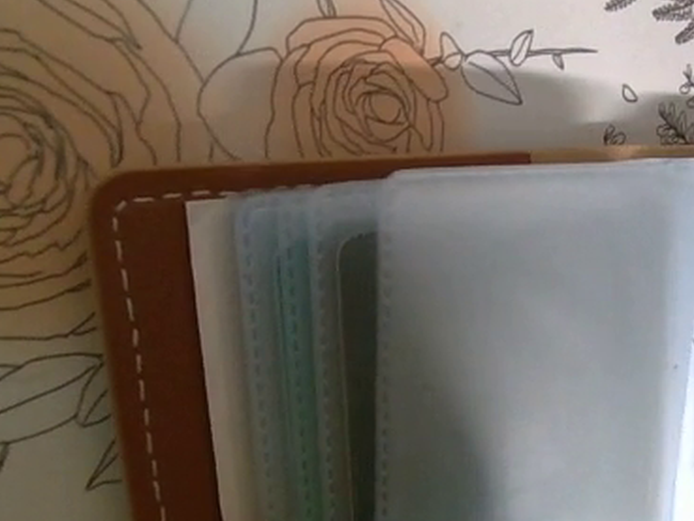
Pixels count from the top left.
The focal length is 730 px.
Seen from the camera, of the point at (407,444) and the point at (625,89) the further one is the point at (625,89).
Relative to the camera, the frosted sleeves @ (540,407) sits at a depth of 4.0in.
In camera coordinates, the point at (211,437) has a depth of 3.5in.
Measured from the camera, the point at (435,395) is 3.7in away.
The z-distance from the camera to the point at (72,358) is 3.3in.
